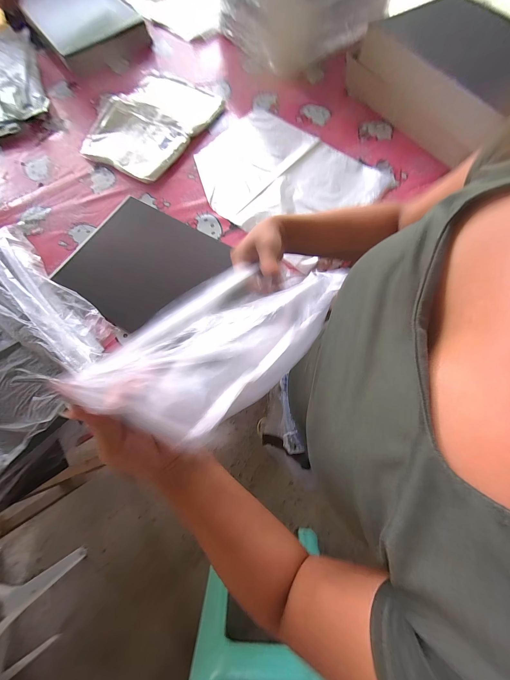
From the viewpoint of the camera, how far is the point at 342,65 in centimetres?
72.4

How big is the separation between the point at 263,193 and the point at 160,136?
306mm

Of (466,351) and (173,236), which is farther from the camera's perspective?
(173,236)

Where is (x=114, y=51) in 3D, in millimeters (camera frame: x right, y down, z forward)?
(-403, -828, 740)

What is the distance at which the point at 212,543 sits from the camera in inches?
9.46

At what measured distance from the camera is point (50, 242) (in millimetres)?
561

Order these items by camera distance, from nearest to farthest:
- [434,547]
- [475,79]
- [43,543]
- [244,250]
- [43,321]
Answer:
[434,547] < [244,250] < [43,321] < [475,79] < [43,543]

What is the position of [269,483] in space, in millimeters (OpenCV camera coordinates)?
(66, 657, 1181)

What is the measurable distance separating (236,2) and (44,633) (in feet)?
7.158

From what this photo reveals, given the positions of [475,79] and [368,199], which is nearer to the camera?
[368,199]

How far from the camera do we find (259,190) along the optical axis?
1.903ft

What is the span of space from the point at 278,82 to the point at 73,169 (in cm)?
57.1

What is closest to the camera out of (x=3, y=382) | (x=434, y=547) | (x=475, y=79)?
(x=434, y=547)

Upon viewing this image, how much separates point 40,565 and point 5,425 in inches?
47.26

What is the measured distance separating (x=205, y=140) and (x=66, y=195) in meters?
0.357

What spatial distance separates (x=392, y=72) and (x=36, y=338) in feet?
3.097

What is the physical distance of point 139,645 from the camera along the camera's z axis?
100.1cm

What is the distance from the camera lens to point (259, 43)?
2.233ft

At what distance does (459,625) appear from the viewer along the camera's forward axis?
0.339 ft

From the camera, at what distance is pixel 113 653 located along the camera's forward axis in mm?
992

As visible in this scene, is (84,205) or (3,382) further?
(84,205)

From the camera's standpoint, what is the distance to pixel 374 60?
605 millimetres

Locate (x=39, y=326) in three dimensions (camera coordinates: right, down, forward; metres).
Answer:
(-0.363, -0.022, 0.435)
